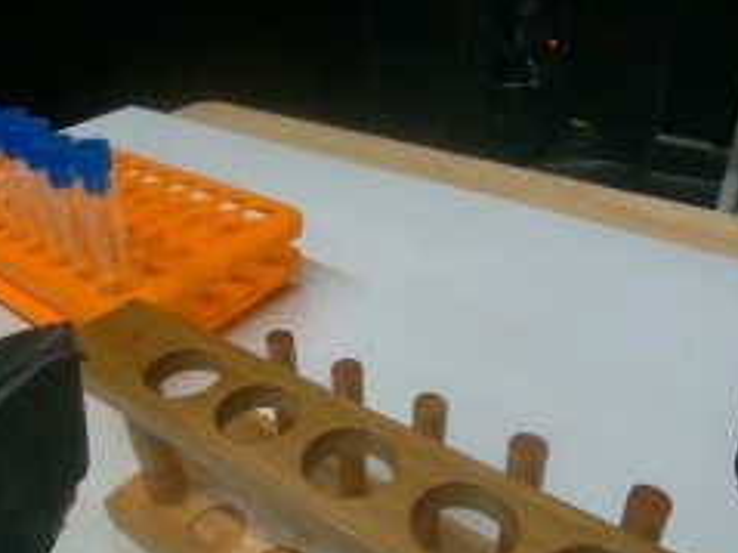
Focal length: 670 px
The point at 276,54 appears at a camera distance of 1.8 meters.
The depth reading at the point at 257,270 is 0.4 meters.
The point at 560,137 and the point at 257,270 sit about 2.0 meters from each other.
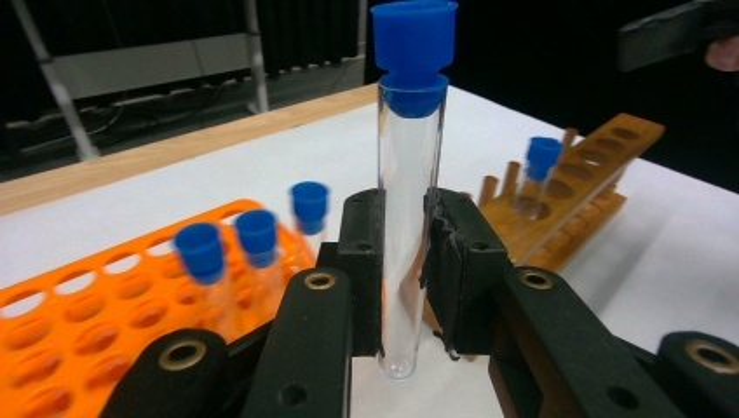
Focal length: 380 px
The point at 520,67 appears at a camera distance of 1.0 meters.
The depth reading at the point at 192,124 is 1.8 meters.
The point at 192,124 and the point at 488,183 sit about 1.8 meters from each other.
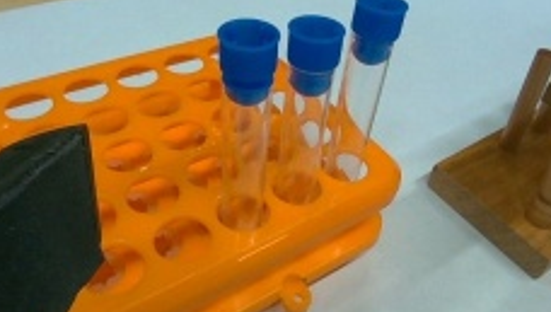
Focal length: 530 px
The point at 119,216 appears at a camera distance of 0.2 meters.
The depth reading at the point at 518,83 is 0.3 meters.
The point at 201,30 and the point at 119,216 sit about 0.2 meters from each other.
